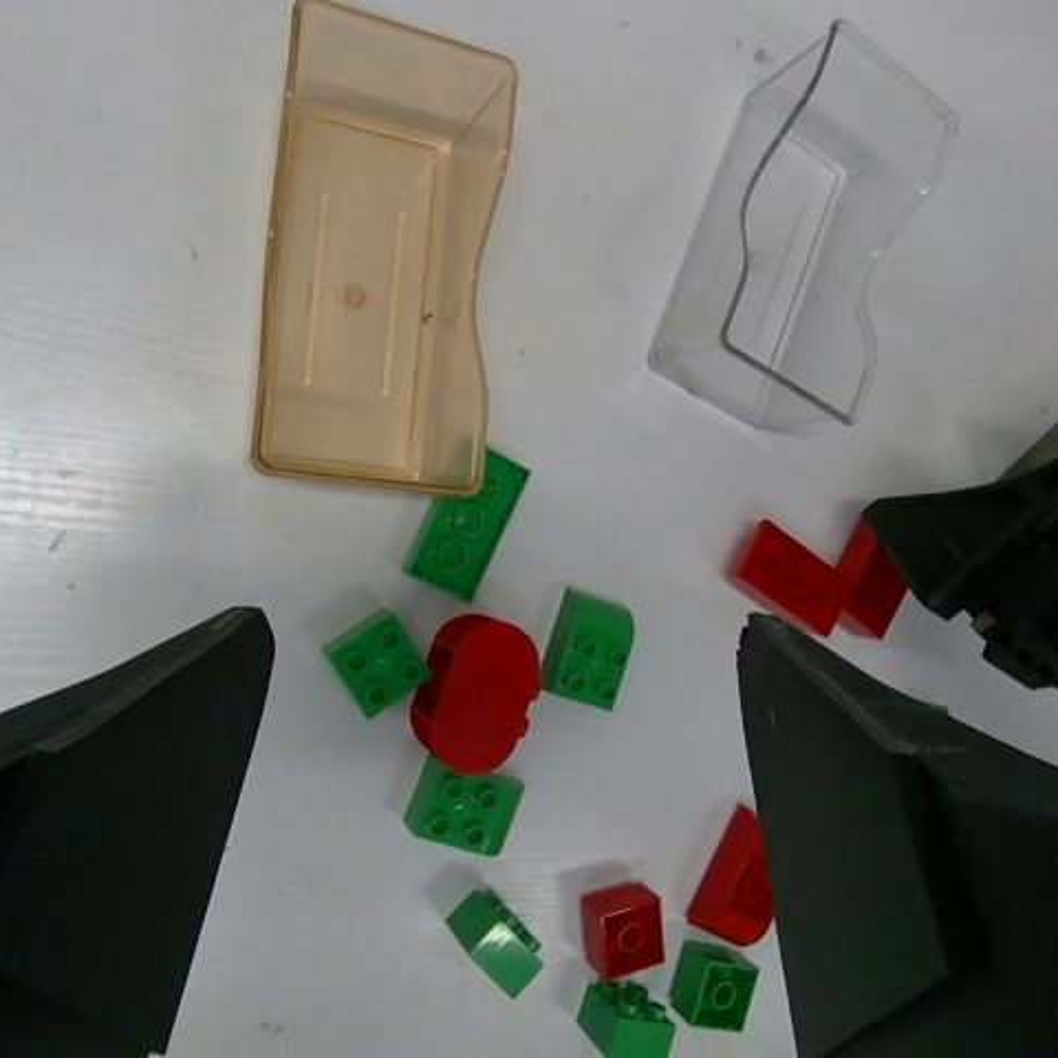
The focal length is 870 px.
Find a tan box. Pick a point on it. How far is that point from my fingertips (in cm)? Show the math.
Where the fingertips would meet: pixel (489, 634), depth: about 14.9 cm
Tan box: pixel (371, 276), depth: about 35.8 cm
Ahead = object depth - fingertip depth = 35.8 - 14.9 = 20.9 cm
Right of the fingertips: about -5.7 cm
Down from the fingertips: about -12.4 cm
Total distance = sqrt(ahead^2 + right^2 + down^2) = sqrt(20.9^2 + (-5.7)^2 + (-12.4)^2) = 25.0 cm
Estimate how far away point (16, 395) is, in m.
0.309
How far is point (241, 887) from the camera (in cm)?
34.4
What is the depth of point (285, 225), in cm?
34.4
